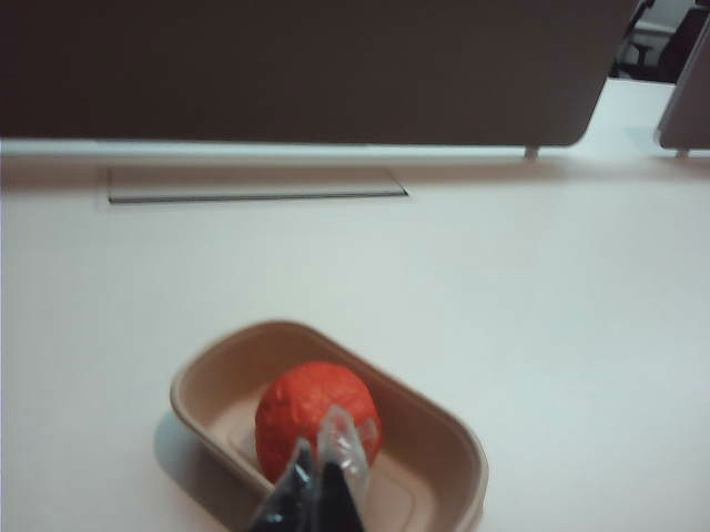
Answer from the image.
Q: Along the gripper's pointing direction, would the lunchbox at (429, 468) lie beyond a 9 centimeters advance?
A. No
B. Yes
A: B. Yes
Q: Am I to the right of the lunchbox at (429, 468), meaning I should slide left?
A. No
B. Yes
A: A. No
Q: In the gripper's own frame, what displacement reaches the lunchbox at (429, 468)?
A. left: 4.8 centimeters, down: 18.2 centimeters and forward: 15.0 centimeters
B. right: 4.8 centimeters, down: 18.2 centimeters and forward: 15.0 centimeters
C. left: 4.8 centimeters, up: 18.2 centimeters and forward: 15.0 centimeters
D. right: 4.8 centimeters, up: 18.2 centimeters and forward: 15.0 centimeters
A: B. right: 4.8 centimeters, down: 18.2 centimeters and forward: 15.0 centimeters
